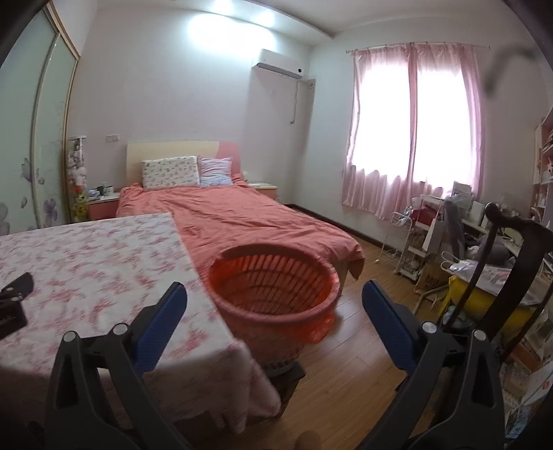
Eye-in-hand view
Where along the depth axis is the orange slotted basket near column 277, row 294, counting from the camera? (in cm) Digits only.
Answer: 57.7
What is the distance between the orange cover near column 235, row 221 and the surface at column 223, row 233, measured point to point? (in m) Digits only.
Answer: 0.245
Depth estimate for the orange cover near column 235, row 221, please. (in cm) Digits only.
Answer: 142.0
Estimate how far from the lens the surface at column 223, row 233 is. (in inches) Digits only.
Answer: 46.8
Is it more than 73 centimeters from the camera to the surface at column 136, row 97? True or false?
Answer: True
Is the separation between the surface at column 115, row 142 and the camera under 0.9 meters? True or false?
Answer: False
